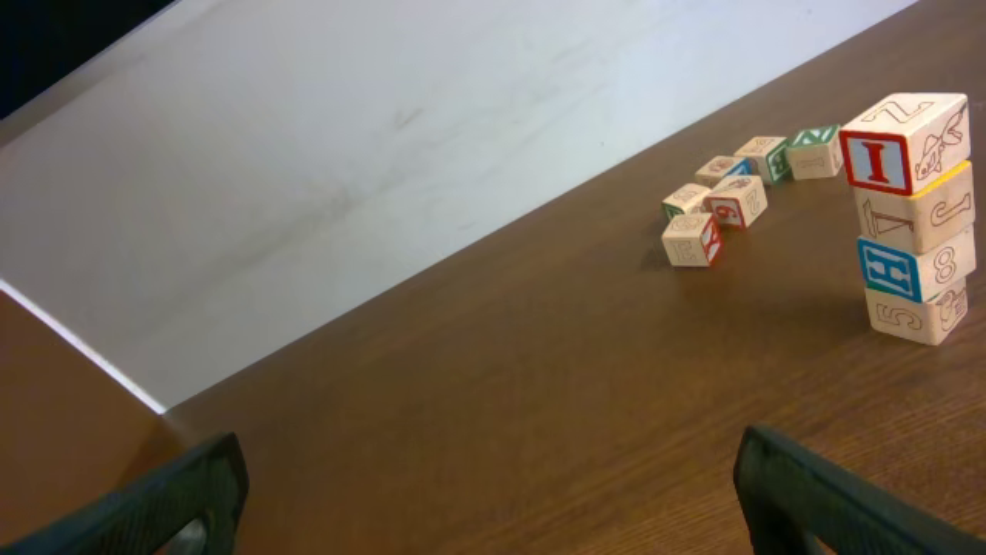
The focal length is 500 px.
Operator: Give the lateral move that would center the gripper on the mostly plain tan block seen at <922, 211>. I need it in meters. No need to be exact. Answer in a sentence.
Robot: The side offset from the fingertips to the mostly plain tan block seen at <922, 211> works out to 0.18 meters right.
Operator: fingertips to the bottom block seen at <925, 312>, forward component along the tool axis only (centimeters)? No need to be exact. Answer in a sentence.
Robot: The forward offset of the bottom block seen at <925, 312> from the gripper's fingertips along the tool axis is 14 centimeters.
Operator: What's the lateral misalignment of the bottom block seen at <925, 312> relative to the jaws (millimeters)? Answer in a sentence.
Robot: Lining my fingers up with the bottom block seen at <925, 312> takes a sideways move of 210 millimeters right.
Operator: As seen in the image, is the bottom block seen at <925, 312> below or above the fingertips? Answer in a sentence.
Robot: The bottom block seen at <925, 312> appears above the fingertips in the image.
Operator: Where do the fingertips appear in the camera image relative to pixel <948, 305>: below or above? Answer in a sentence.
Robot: In the camera image, the fingertips are below pixel <948, 305>.
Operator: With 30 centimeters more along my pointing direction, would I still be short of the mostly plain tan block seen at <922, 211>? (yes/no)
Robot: no
